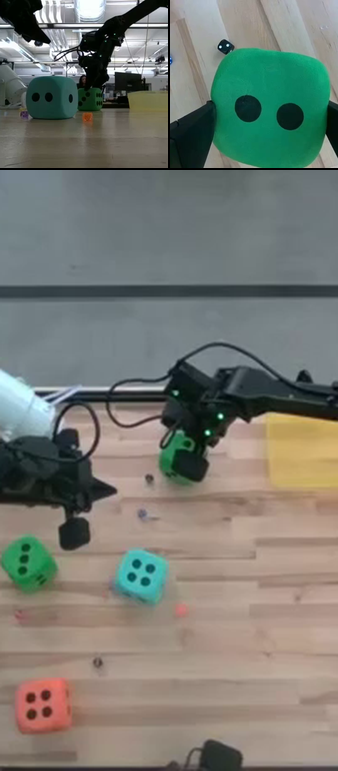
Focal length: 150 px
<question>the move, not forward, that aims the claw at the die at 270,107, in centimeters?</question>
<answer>left by 0.3 cm / up by 0.8 cm</answer>
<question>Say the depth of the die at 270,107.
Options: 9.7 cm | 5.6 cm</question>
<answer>9.7 cm</answer>
